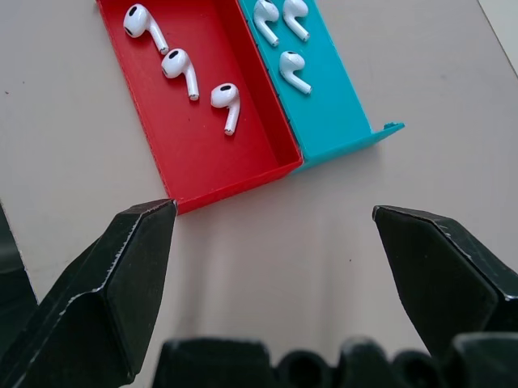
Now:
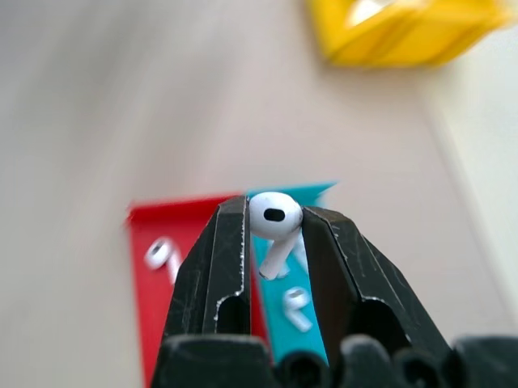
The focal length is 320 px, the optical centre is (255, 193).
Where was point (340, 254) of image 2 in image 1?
on the gripper
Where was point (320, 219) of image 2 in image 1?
on the gripper
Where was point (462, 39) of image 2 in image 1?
out of view
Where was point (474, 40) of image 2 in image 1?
out of view
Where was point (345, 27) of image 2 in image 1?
out of view
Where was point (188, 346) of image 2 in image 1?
on the gripper
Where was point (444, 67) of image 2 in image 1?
out of view
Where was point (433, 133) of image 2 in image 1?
out of view
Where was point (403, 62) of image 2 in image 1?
out of view
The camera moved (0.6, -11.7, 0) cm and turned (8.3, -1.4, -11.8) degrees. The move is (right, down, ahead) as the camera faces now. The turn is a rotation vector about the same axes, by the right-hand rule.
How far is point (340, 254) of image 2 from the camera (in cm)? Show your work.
Same point in image 1: it moves with the camera, so can't triangulate
Estimated depth ≈ 7.0 cm
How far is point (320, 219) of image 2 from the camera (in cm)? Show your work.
Same point in image 1: it moves with the camera, so can't triangulate
Estimated depth ≈ 8.5 cm
